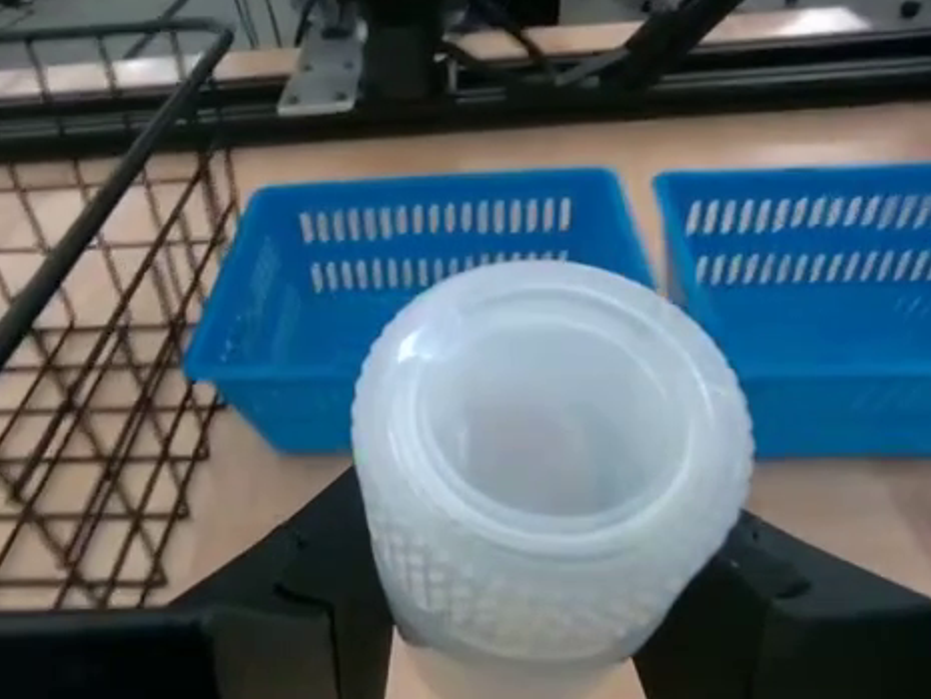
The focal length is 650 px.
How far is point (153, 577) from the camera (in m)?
0.214
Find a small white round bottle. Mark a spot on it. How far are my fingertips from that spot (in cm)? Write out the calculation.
Where the fingertips would meet: at (497, 464), depth: about 11.0 cm
Small white round bottle: at (549, 445), depth: about 6.6 cm
Ahead = object depth - fingertip depth = 6.6 - 11.0 = -4.4 cm
Right of the fingertips: about 0.1 cm
Down from the fingertips: about -0.9 cm
Straight-line distance = sqrt(ahead^2 + right^2 + down^2) = sqrt((-4.4)^2 + 0.1^2 + (-0.9)^2) = 4.5 cm
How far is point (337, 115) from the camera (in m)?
0.416
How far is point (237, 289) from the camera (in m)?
0.242
